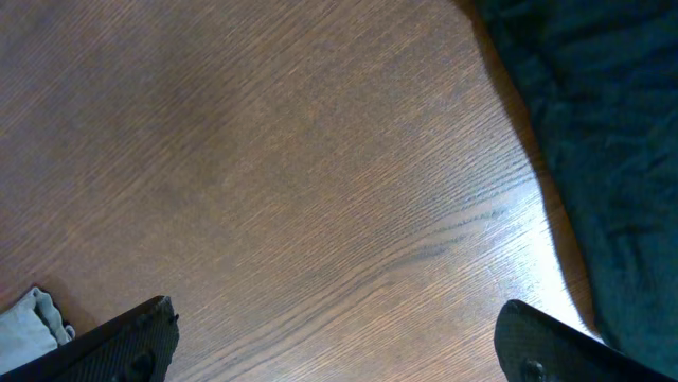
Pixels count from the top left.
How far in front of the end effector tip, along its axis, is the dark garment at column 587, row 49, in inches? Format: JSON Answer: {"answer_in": 6}
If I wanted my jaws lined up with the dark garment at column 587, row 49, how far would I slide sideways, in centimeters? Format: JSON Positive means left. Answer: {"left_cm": -15}
